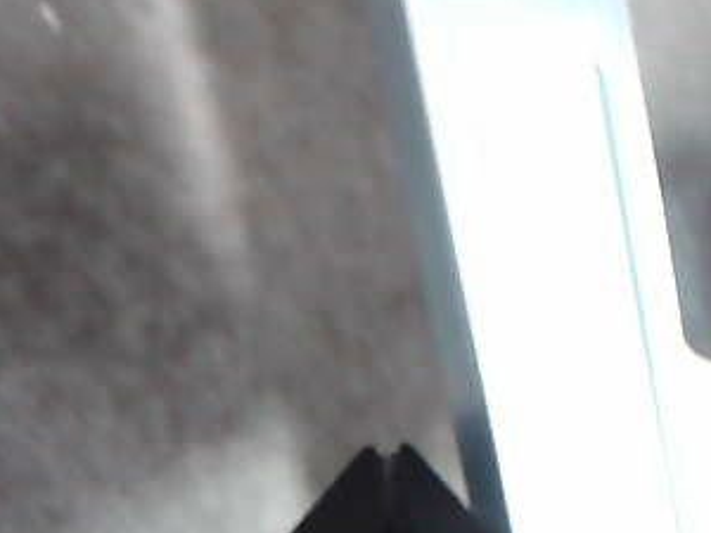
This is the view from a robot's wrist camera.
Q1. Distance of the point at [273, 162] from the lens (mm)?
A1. 138

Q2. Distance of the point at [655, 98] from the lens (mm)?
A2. 183

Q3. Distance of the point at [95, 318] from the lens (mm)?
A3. 125

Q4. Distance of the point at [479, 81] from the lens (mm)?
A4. 106

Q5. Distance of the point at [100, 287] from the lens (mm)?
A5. 125

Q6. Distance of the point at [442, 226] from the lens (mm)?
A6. 105

